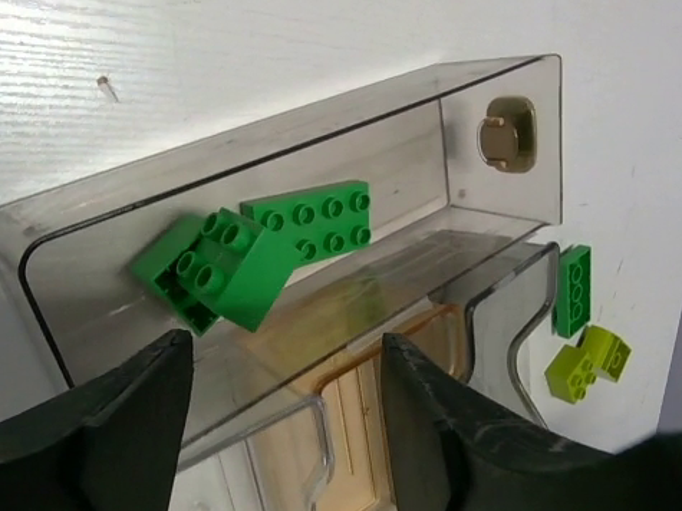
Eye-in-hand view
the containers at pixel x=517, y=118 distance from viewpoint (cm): 27
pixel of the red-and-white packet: not found
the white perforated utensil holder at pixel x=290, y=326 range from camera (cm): no white perforated utensil holder in view
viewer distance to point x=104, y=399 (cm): 9
